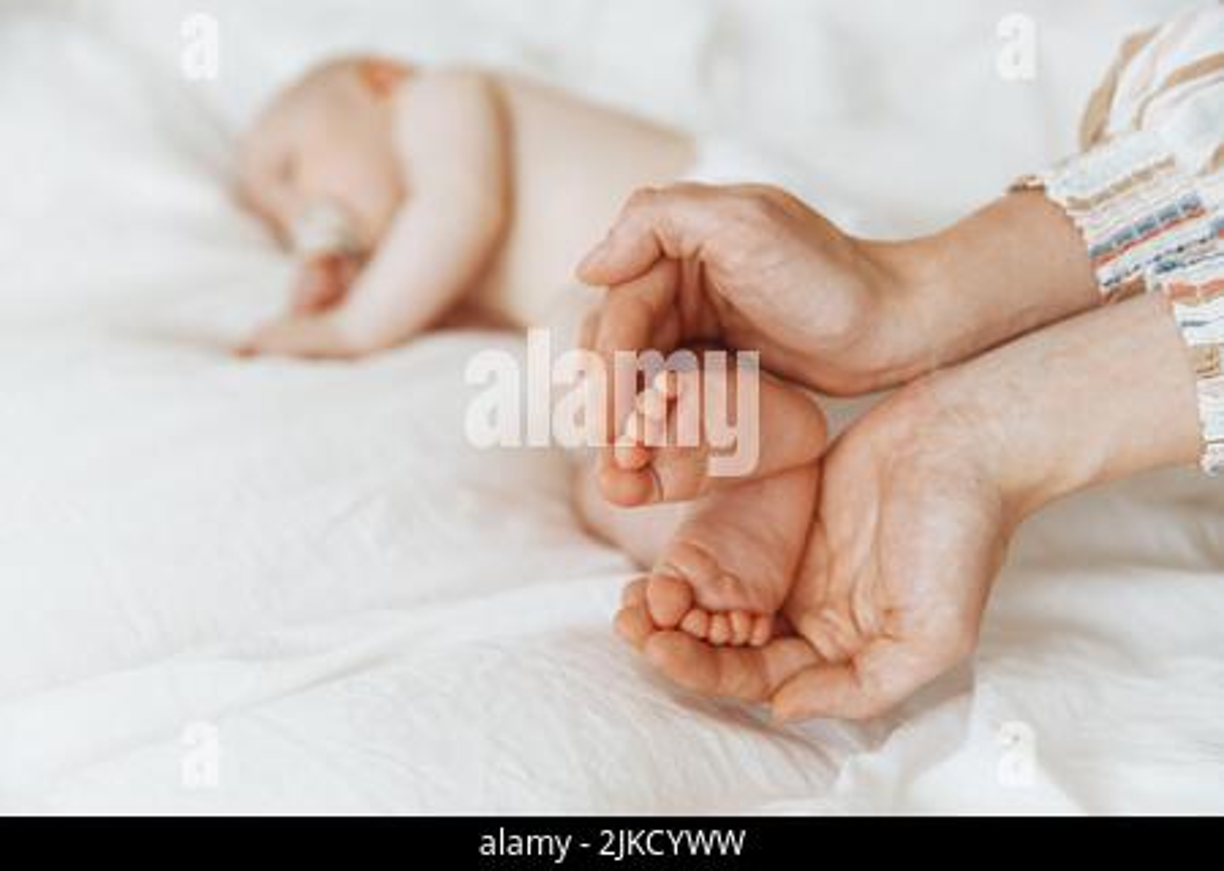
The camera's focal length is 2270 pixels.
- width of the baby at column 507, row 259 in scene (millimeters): 182
